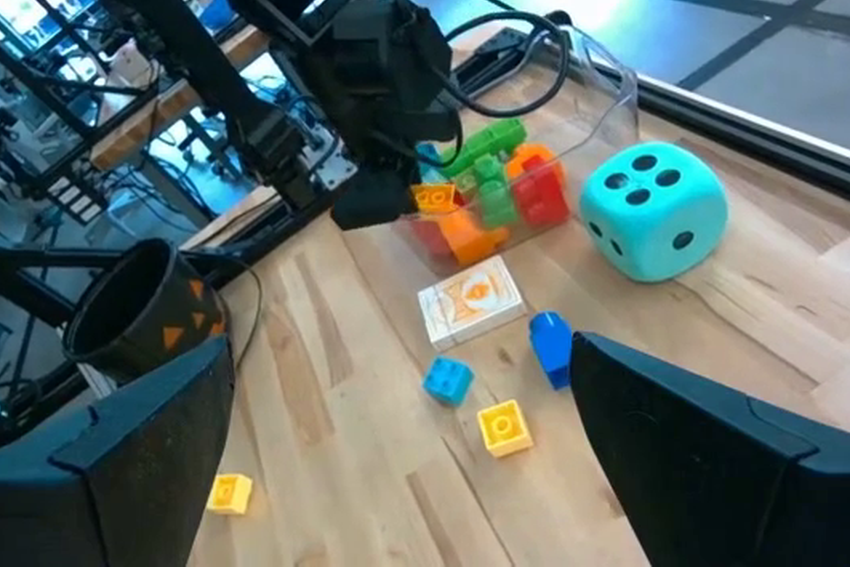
1. Would it be wrong to call the small yellow block at 503,423 the larger one compared with the light-blue block at 652,196?
yes
2. If the light-blue block at 652,196 drifted to the left in the image and the small yellow block at 503,423 didn't move, would the two get closer horizontally?
yes
3. Would moving the small yellow block at 503,423 a bit to the left, as the camera sees it, bring it sideways closer to the light-blue block at 652,196?
no
4. If this photo were flipped upside down, would the light-blue block at 652,196 appear below the blue block at 450,375?
yes
